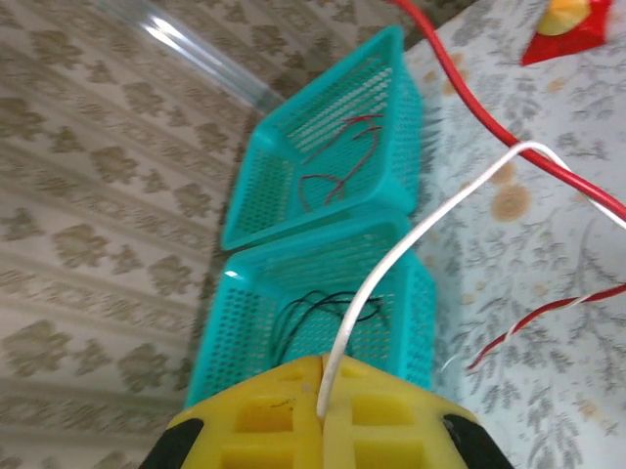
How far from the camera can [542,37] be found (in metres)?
0.407

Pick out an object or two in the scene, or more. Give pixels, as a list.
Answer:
- cable [421,232]

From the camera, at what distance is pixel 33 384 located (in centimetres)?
46.0

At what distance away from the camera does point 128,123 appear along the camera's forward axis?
0.628 m

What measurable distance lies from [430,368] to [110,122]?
1.939ft

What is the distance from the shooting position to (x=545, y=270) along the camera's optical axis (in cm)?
33.6

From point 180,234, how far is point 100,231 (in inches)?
4.78

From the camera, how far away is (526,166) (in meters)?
0.388

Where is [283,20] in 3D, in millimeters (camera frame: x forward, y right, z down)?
(670, -59, -381)

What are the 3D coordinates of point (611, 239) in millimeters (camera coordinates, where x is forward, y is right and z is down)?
(306, 240, 4)

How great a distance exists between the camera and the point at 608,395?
0.271 metres

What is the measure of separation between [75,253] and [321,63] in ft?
1.790

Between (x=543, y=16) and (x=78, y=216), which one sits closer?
(x=543, y=16)

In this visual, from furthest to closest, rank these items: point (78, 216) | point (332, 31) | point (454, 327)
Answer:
1. point (332, 31)
2. point (78, 216)
3. point (454, 327)

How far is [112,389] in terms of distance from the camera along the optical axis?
20.20 inches

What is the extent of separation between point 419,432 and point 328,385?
19 millimetres

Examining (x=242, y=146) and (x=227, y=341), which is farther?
(x=242, y=146)

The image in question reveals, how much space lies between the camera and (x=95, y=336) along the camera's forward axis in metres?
0.516
